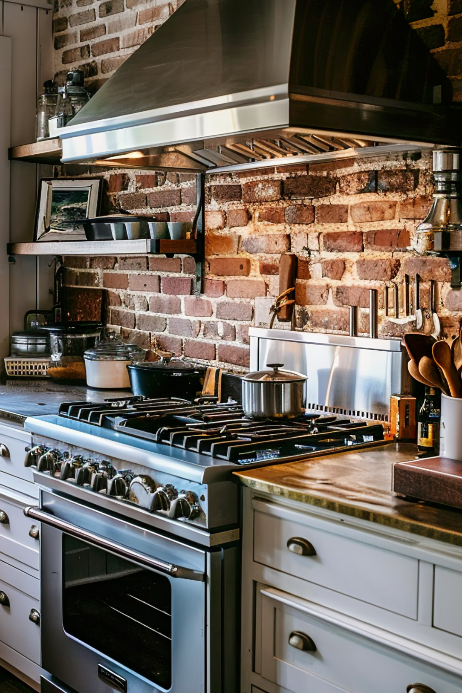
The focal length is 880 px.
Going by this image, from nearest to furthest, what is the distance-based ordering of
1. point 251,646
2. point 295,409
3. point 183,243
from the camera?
point 251,646
point 295,409
point 183,243

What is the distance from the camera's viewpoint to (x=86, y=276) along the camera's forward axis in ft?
13.5

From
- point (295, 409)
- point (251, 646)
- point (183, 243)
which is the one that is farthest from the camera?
point (183, 243)

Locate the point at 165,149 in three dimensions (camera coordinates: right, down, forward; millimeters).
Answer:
(-202, -604, 2656)

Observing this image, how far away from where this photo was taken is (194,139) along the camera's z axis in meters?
2.31

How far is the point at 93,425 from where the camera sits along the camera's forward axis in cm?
265

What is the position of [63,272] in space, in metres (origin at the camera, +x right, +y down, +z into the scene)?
(-0.82, -0.36, 4.24)

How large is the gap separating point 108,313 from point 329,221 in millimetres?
1439

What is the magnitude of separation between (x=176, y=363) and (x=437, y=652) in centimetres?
181

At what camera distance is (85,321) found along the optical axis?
4.07 m

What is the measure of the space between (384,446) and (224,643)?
0.69 m

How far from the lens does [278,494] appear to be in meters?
2.04

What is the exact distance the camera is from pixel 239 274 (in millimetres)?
3242

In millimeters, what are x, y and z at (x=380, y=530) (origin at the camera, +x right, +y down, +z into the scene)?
(306, 376, 1823)

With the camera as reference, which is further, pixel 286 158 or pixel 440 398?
pixel 286 158

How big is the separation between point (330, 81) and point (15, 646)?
2164 mm

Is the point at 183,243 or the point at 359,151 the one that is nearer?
the point at 359,151

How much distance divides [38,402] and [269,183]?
1189 mm

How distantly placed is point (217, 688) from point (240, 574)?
27 cm

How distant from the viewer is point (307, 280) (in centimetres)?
297

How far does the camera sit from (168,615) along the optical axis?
7.62 ft

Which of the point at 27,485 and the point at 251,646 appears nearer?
the point at 251,646

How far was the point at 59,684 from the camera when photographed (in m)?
2.79
